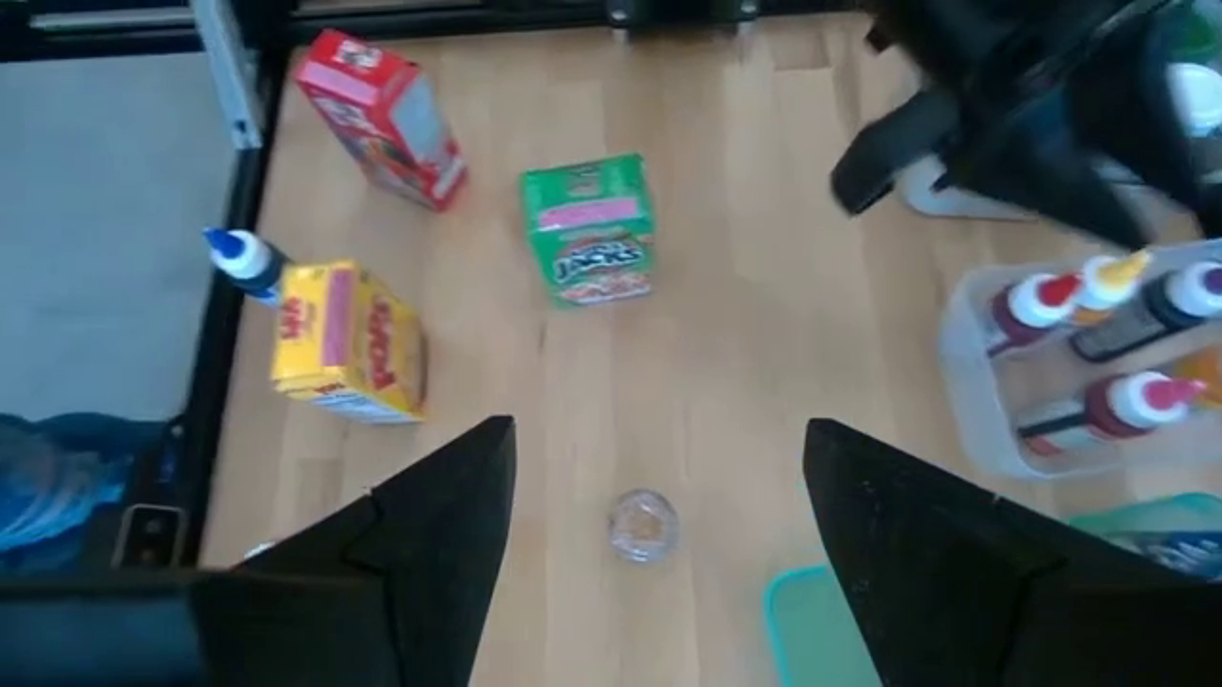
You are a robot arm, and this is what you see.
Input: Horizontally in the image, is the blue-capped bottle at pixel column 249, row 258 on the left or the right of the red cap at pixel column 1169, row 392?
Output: left
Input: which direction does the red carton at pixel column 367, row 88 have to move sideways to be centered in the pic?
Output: right
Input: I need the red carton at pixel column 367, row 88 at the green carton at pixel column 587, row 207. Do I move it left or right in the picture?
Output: right
